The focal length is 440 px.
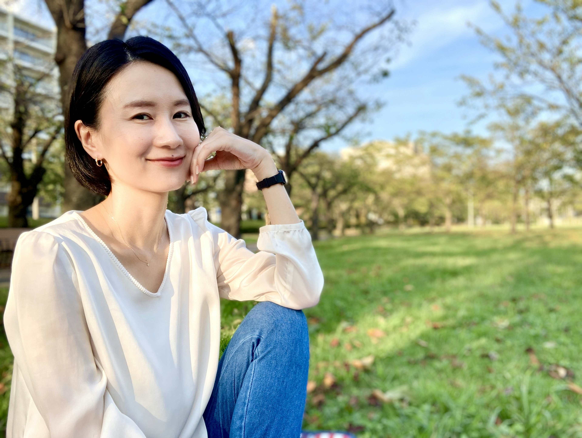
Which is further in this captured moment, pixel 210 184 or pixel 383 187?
pixel 383 187

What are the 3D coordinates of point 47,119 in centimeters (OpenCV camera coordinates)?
(-271, -110, 489)

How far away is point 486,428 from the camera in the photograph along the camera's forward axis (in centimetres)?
245

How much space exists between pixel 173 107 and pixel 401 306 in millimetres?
4595

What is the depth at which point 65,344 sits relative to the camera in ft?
3.48

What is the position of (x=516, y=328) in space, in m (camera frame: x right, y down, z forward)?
(2.20, 1.07, 4.27)

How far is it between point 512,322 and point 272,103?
7.53 metres

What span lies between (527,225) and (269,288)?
2845cm

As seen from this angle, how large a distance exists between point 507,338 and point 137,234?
3.77m

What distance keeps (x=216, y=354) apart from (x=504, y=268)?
25.9 feet

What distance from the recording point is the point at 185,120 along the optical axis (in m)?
1.30

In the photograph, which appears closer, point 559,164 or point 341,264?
point 341,264

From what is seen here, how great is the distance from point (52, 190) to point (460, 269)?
28.0 ft

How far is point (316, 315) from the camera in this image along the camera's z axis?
16.1 feet

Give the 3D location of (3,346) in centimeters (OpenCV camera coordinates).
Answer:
(-253, 112, 386)

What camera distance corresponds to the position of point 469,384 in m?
3.02

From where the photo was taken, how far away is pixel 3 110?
8484 millimetres

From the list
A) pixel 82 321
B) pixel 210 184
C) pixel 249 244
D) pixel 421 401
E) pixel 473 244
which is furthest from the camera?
pixel 473 244

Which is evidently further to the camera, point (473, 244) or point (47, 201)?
point (473, 244)

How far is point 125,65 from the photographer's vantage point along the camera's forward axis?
3.92 feet

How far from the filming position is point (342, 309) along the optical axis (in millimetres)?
5160

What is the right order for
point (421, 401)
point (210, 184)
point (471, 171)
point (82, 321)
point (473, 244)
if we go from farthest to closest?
point (471, 171), point (473, 244), point (210, 184), point (421, 401), point (82, 321)

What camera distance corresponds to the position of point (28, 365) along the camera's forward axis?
40.9 inches
